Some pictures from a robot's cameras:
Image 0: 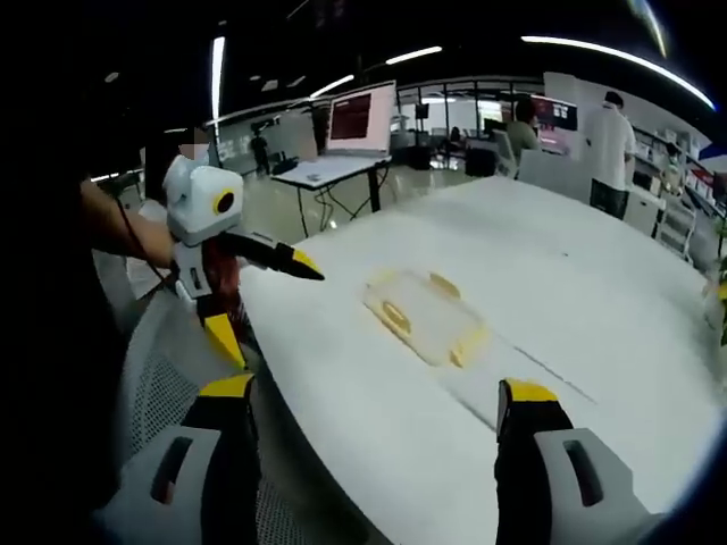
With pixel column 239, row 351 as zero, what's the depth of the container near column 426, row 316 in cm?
~17.0cm
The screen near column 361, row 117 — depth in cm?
~64.7cm
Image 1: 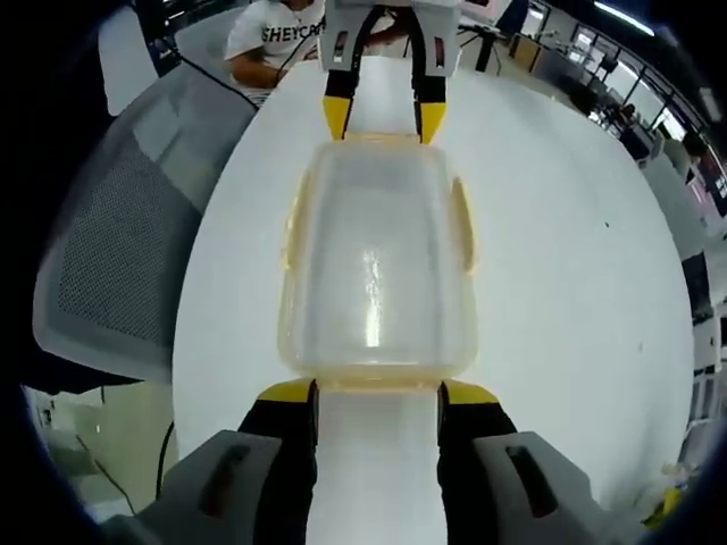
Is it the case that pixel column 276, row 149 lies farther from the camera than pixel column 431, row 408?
Yes
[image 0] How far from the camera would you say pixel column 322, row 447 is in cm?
~19.7cm
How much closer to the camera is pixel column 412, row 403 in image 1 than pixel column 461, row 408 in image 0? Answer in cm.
4.8cm
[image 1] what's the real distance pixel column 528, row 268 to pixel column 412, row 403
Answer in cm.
~17.6cm
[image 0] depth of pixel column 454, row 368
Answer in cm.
~26.0cm
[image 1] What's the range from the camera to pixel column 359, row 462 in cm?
~15.0cm
